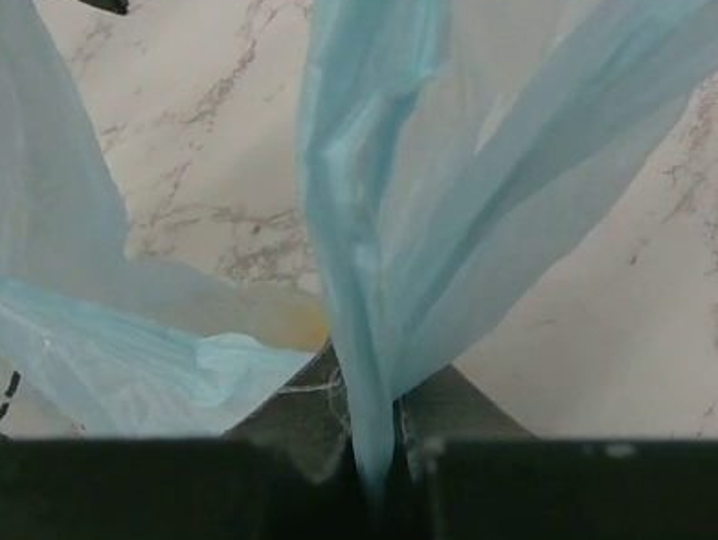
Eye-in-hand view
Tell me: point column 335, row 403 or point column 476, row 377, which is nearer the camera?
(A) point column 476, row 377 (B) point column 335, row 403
(B)
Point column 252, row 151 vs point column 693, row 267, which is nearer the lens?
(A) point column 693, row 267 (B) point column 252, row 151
(A)
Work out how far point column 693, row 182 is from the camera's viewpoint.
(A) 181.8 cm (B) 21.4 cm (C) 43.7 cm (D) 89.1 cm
(C)
